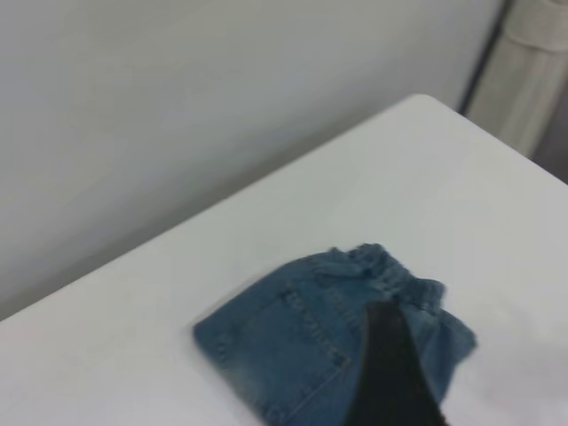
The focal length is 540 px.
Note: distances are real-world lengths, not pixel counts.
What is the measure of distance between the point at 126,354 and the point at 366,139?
0.542 metres

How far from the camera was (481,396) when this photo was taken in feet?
2.156

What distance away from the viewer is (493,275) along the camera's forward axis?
77.8cm

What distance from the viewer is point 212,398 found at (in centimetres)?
62.5

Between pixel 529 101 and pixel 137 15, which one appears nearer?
pixel 137 15

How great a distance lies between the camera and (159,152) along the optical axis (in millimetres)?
785

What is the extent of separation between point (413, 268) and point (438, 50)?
0.700 meters

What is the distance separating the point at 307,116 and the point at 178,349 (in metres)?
0.524

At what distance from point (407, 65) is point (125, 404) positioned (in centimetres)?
91.3

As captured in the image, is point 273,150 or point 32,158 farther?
point 273,150

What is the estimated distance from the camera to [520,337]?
2.341 ft

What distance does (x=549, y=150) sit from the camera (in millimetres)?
2130

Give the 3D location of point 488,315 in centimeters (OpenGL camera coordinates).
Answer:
(26.5, -12.9, -73.2)

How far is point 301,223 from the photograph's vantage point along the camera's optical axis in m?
0.818

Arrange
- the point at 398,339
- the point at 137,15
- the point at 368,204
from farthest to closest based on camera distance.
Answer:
the point at 368,204 → the point at 137,15 → the point at 398,339

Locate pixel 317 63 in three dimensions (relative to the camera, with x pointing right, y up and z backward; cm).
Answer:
(4.6, 26.8, -93.4)

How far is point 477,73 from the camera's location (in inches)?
61.67

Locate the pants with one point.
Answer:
[293, 347]
